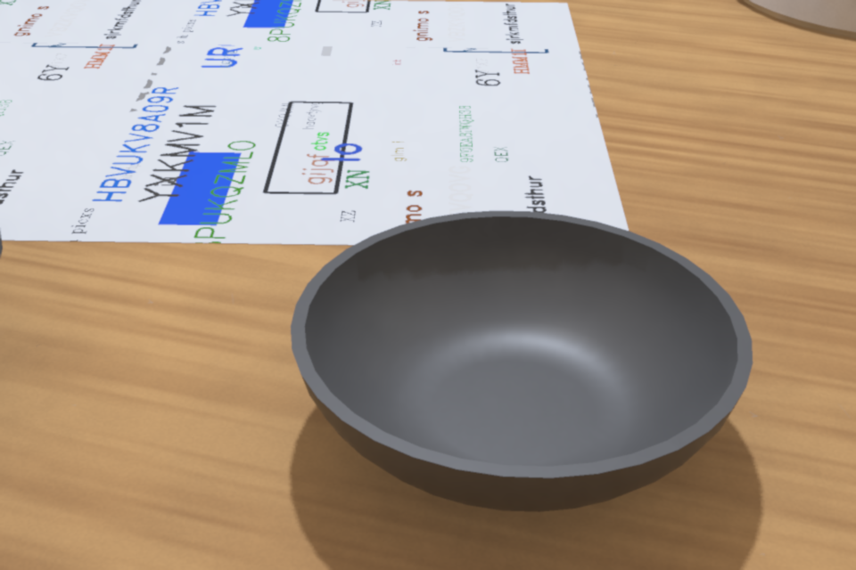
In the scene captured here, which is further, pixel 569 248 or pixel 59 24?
pixel 59 24

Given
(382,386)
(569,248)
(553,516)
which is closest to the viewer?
(553,516)

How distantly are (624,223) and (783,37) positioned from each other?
0.587 ft

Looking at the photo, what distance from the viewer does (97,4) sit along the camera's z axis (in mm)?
491

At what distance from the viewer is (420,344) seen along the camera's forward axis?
0.890 ft

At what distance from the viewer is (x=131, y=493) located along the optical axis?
0.24m

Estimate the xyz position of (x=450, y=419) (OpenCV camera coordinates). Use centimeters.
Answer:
(0.5, 3.0, 25.1)

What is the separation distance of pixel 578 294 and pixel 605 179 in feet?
0.29

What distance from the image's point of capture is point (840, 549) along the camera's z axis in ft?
0.74

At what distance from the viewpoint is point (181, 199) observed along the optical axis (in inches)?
13.52

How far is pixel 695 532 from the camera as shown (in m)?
0.23

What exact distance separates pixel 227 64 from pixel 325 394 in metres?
0.25

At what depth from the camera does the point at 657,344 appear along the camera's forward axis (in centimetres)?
26.3

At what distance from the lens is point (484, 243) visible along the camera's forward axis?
28.1 centimetres

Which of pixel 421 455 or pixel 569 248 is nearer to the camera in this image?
pixel 421 455

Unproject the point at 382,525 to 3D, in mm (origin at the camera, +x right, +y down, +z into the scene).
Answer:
(-9, 49, 229)

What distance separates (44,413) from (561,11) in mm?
310

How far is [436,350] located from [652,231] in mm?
92

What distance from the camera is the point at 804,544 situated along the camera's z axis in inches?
8.88

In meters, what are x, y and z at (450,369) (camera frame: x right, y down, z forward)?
(0.005, 0.020, 0.267)

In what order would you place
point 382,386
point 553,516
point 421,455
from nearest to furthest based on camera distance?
point 421,455 → point 553,516 → point 382,386

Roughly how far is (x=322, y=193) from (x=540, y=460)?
138 millimetres

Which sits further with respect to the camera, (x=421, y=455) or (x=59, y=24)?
(x=59, y=24)
